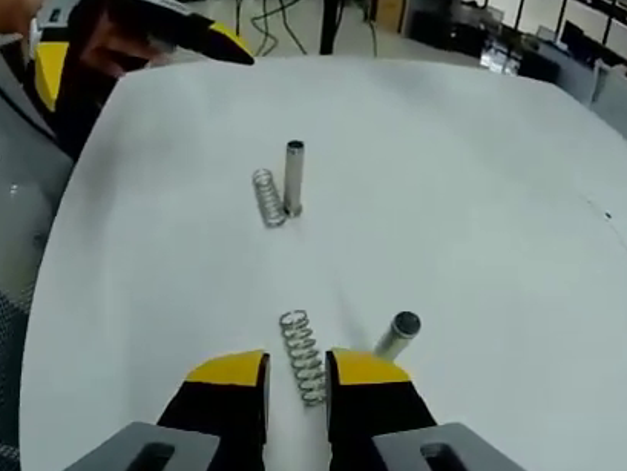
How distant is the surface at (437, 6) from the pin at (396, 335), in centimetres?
Straight line: 537.8 centimetres.
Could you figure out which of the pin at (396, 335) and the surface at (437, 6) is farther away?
the surface at (437, 6)
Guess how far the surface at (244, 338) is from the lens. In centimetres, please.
16.8 centimetres from the camera.
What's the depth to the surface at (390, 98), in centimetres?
42.6 centimetres, roughly.
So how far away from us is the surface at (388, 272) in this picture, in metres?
I'd estimate 0.210 metres.
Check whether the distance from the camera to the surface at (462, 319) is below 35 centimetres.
Yes.
